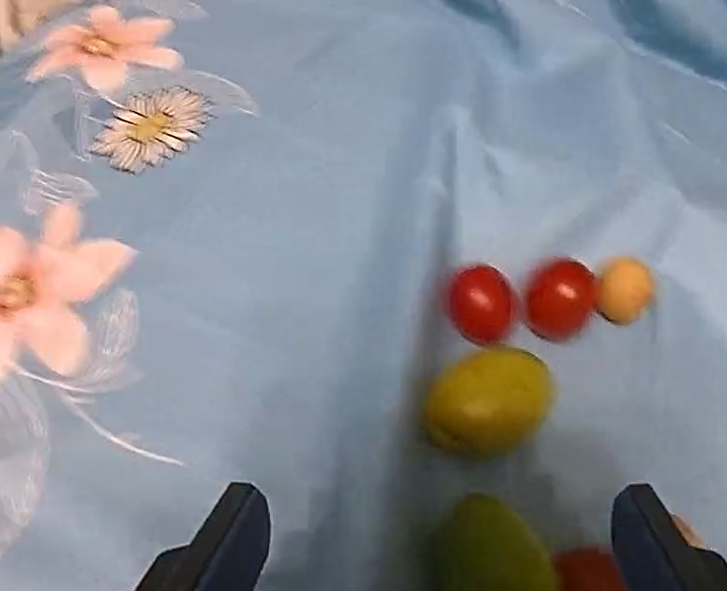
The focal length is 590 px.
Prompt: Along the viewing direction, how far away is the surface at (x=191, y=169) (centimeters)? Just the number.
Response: 26.4

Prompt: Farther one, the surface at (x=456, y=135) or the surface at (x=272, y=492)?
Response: surface at (x=456, y=135)

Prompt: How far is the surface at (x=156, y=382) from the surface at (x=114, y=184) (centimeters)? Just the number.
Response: 11.1

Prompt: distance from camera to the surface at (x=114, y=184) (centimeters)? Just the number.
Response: 25.3

